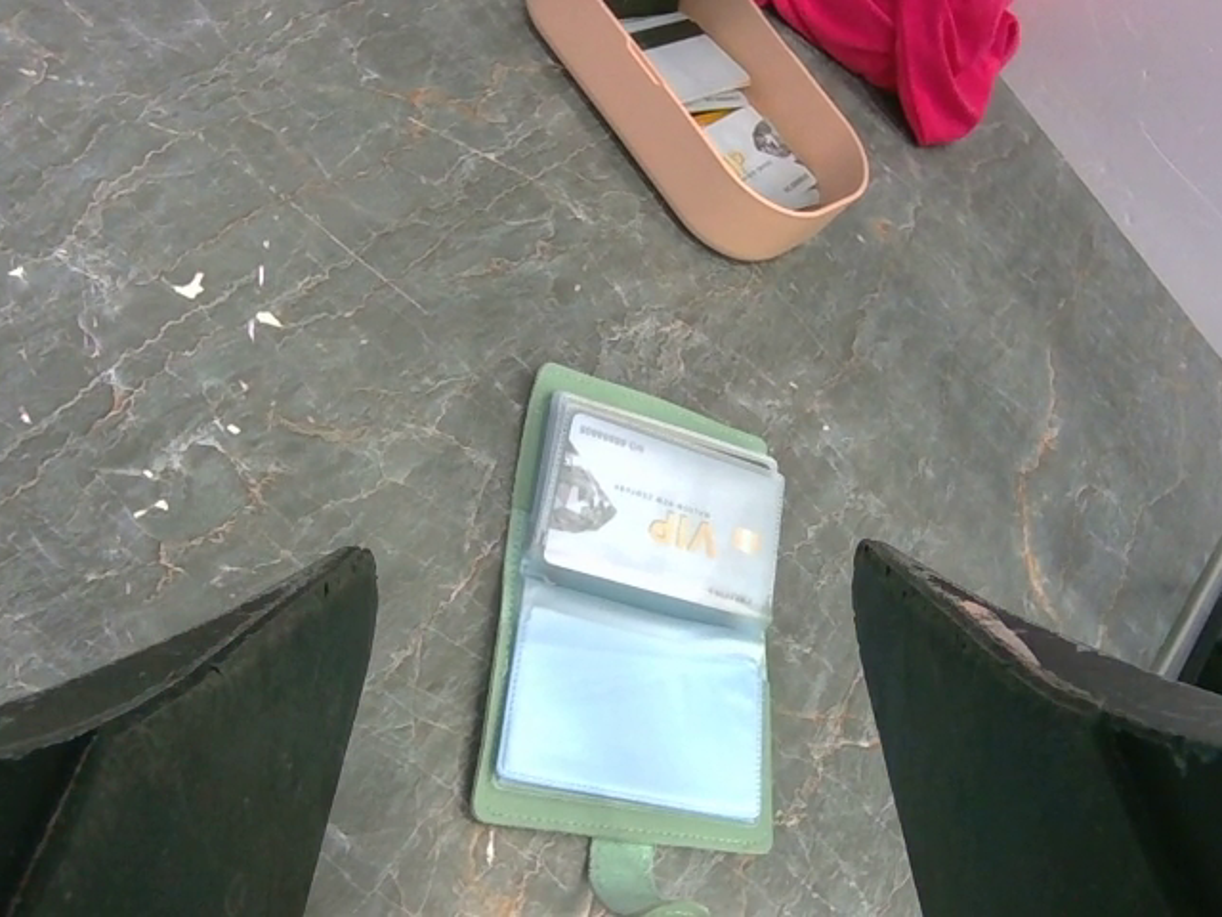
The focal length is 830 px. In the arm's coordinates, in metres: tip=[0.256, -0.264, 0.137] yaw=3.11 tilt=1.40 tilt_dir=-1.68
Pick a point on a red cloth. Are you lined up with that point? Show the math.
Red cloth: pixel (927, 48)
Going straight down, the gripper lands at: (439, 707)
Error right in the image ~ 0.231 m
Error up in the image ~ 0.379 m
Image right, in the arm's axes = (cos(yaw), sin(yaw)) = (cos(3.11), sin(3.11)) = (-1.000, 0.032)
Image up, in the arm's axes = (-sin(yaw), cos(yaw)) = (-0.032, -1.000)
Move = error right * image right + error up * image up = 0.231 * (-1.000, 0.032) + 0.379 * (-0.032, -1.000) = (-0.243, -0.372) m
Target = tip + move = (0.256, -0.264) + (-0.243, -0.372) = (0.013, -0.636) m
Distance to move = sqrt((-0.243)**2 + (-0.372)**2) = 0.444 m
Lined up (within 0.02 m)? 0.444 >= 0.02, so no
